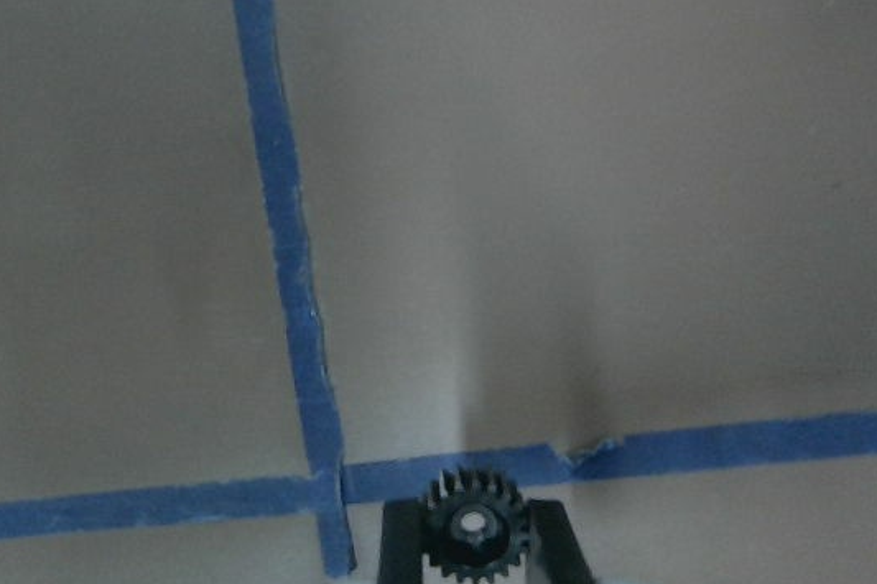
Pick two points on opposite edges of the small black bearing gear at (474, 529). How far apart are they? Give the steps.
True size ≈ 2.2 cm
Endpoints: (474, 471), (474, 583)
Size in the image = 583 - 471 = 112 px
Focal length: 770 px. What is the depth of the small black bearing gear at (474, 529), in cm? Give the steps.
Depth = focal length * true size / size in the image = 770 * 2.2 / 112 = 15.1 cm
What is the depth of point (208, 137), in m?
0.189
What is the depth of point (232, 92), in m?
0.187
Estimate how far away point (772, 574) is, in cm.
17.2
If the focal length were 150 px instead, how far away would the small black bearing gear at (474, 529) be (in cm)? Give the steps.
Depth = focal length * true size / size in the image = 150 * 2.2 / 112 = 2.9 cm
